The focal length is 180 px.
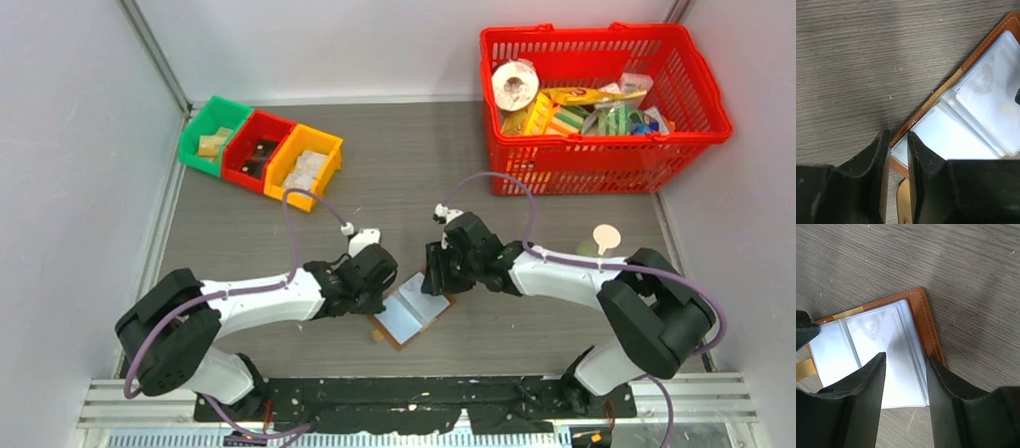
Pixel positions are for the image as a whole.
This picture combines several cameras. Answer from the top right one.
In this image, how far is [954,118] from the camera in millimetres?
155

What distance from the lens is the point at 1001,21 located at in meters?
0.142

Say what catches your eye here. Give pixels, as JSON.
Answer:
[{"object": "clear sleeves", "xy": [994, 102]}]

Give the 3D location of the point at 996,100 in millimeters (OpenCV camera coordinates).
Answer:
(74, -9, 156)

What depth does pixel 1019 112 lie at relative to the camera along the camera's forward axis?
0.542 feet

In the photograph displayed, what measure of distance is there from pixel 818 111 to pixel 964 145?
0.125 meters

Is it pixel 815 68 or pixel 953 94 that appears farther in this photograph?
pixel 953 94

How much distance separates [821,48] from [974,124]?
0.134 m

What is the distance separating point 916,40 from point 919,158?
0.088 m

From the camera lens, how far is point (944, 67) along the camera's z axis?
145 millimetres

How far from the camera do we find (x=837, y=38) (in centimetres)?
12.2

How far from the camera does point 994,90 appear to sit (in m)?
0.153

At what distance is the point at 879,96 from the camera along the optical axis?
0.142 meters

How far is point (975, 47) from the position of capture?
0.474ft

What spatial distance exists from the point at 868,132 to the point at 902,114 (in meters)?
0.032

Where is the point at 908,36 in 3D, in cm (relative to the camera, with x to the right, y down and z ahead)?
(0.0, -5.4, 13.2)

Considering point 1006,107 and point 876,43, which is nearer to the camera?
point 876,43

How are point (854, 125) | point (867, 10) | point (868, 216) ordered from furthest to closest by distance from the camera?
point (854, 125) > point (867, 10) > point (868, 216)
